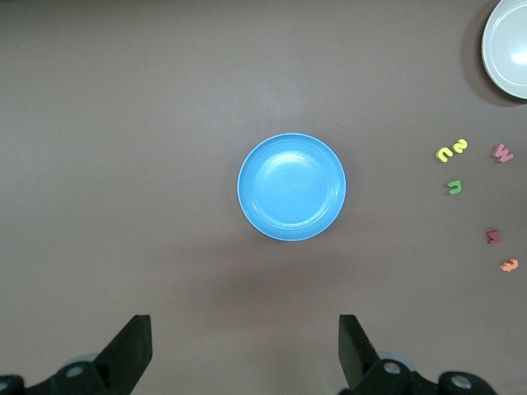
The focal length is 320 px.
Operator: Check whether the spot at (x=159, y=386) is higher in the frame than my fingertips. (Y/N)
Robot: N.
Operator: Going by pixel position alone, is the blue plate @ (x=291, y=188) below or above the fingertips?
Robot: Above.
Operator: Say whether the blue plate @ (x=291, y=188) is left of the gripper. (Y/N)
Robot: N.
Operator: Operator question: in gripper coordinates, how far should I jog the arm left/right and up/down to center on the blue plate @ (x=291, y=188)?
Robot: Right by 5.8 cm; up by 4.8 cm.
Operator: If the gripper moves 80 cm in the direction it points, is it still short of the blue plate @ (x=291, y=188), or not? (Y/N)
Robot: N.
